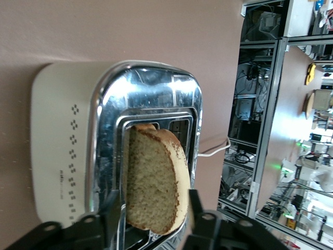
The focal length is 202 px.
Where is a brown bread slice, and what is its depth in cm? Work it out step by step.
Position in the image: (153, 182)
Endpoints: (152, 231), (161, 129)
Apparent size = √((161 − 152)² + (231 − 129)²) = 102 px
Real size ≈ 9.7 cm
Depth = focal length × real size / apparent size = 202 × 9.7 / 102 = 19.2 cm
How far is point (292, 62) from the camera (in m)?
1.282
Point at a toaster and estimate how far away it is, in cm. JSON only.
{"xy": [62, 151], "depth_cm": 18.6}
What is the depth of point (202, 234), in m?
0.094
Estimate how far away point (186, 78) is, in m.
0.216
